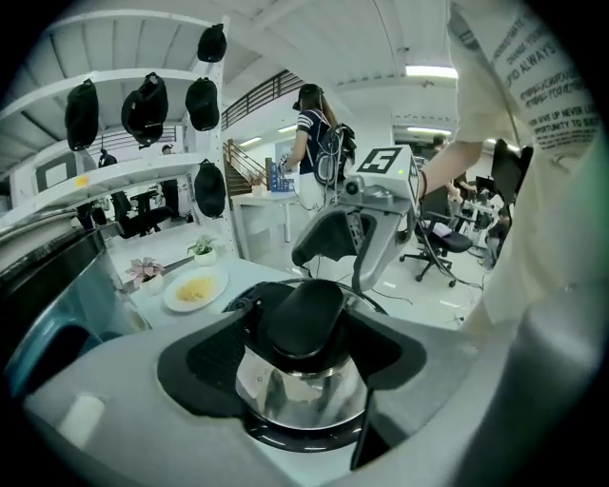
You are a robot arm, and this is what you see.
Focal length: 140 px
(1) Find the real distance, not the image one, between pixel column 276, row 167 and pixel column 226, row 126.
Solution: approximately 5.15 m
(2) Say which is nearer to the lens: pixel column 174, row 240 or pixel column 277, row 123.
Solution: pixel column 174, row 240
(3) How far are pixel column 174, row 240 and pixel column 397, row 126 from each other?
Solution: approximately 5.40 m
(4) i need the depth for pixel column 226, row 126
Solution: approximately 4.15 m
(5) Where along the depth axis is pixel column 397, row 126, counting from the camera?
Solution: approximately 3.02 m
